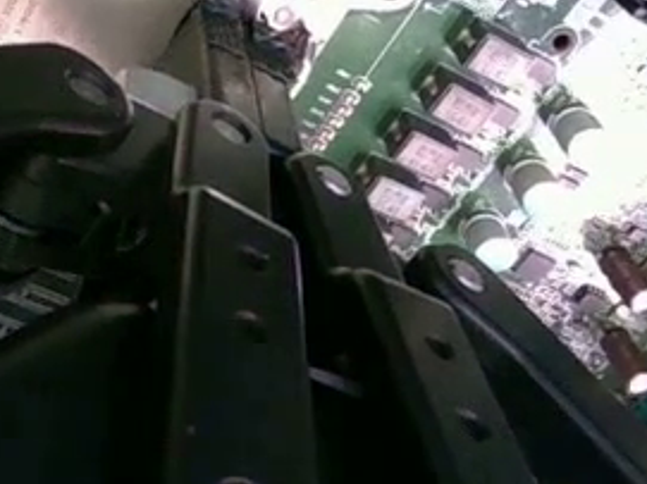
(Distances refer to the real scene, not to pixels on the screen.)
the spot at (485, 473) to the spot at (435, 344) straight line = 1.7 cm.
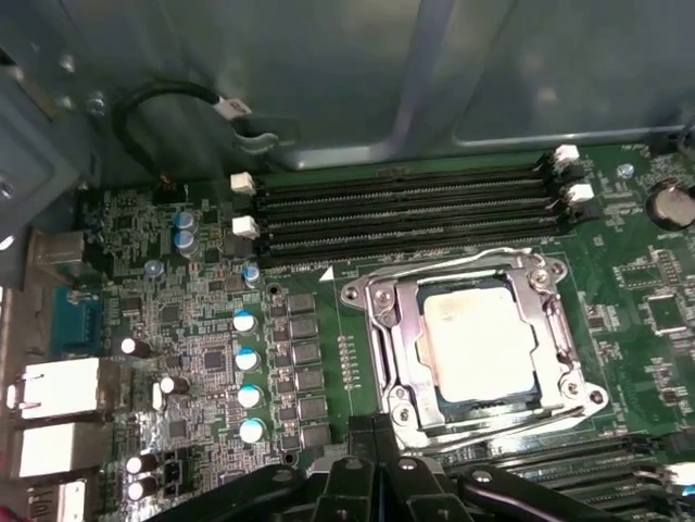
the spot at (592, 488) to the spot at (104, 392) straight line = 18.0 cm.
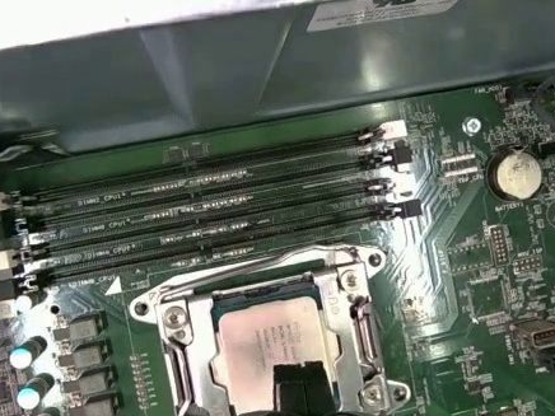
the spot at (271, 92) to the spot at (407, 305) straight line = 10.9 cm.
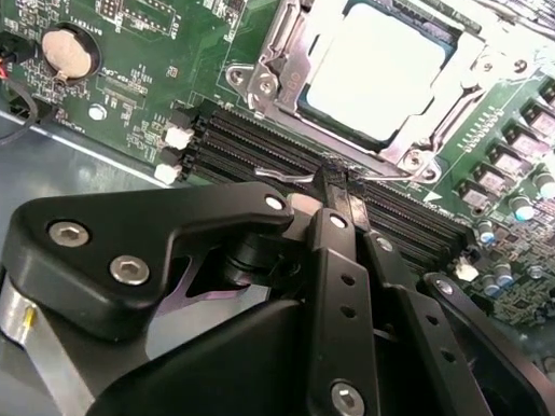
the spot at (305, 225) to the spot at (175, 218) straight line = 4.2 cm.
